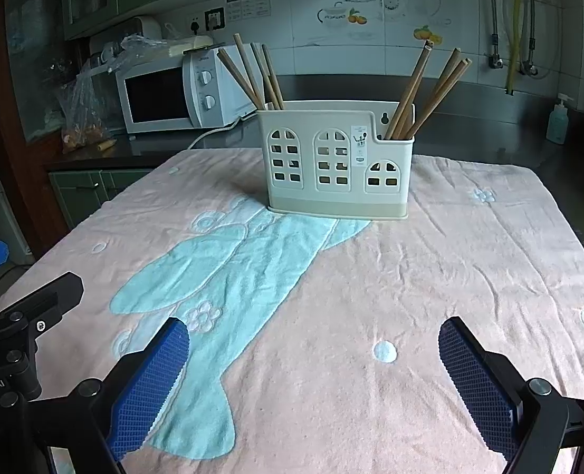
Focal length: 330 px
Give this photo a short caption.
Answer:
Basket of sticks on a kitchen table
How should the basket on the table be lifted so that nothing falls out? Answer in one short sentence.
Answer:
Grip it firmly and keep it upright so the sticks stay inside.
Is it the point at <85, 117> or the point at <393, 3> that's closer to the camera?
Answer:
the point at <393, 3>
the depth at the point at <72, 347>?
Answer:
26.9 centimeters
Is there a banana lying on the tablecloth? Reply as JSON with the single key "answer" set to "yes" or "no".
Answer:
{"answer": "no"}
